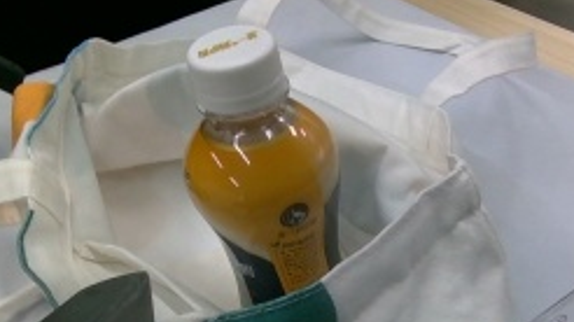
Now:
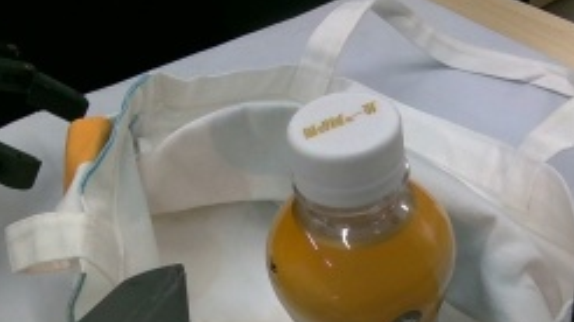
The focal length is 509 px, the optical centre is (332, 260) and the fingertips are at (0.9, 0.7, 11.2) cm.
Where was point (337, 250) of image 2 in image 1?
[233, 154]
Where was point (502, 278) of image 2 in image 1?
[392, 195]
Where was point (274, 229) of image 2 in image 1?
[188, 147]
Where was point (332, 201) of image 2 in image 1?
[223, 109]
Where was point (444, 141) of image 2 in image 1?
[362, 98]
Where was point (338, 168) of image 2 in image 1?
[225, 79]
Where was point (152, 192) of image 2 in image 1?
[96, 151]
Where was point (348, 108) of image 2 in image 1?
[235, 35]
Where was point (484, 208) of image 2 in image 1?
[378, 141]
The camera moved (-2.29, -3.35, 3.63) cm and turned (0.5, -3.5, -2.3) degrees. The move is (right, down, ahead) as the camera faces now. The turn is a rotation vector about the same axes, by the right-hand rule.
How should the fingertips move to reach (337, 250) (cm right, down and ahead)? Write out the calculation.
Match in image 1: (233, 154)
Lens distortion: small
With the camera's turn undone = (233, 154) rotated by (-0.5, 3.5, 2.3) degrees = (269, 156)
Disparity in y = 156 - 250 = -94 px
Pixels from centre = 156 - 260 = -104 px
Depth = (focal length * move down - pixels from centre * move ahead) / disparity = (509 * (-3.35) - (-104) * 3.63) / (-94) = (-1705.15 - (-377.52)) / (-94) = -1327.63 / (-94) = 14.1 cm
Right of the camera = (x - centre x) * depth / focal length = (337 - 332) * 14.1 / 509 = 0.1 cm
Down from the camera = (y - centre y) * depth / focal length = (250 - 260) * 14.1 / 509 = -0.3 cm
Offset = (right, down, depth) - fingertips = (0.1, -0.3, 14.1) - (0.9, 0.7, 11.2) = (-0.8, -1.0, 2.9) cm
Between the fingers? no
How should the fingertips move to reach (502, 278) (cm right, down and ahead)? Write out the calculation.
Match in image 1: (392, 195)
Lens distortion: small
With the camera's turn undone = (392, 195) rotated by (-0.5, 3.5, 2.3) degrees = (426, 202)
Disparity in x = 426 - 502 = -76 px
Pixels from centre = 426 - 332 = 94 px
Depth = (focal length * move right - pixels from centre * move ahead) / disparity = (509 * (-2.29) - 94 * 3.63) / (-76) = (-1165.61 - 341.22) / (-76) = -1506.83 / (-76) = 19.8 cm
Right of the camera = (x - centre x) * depth / focal length = (502 - 332) * 19.8 / 509 = 6.6 cm
Down from the camera = (y - centre y) * depth / focal length = (278 - 260) * 19.8 / 509 = 0.7 cm
Offset = (right, down, depth) - fingertips = (6.6, 0.7, 19.8) - (0.9, 0.7, 11.2) = (5.7, 0.0, 8.6) cm
Between the fingers? no
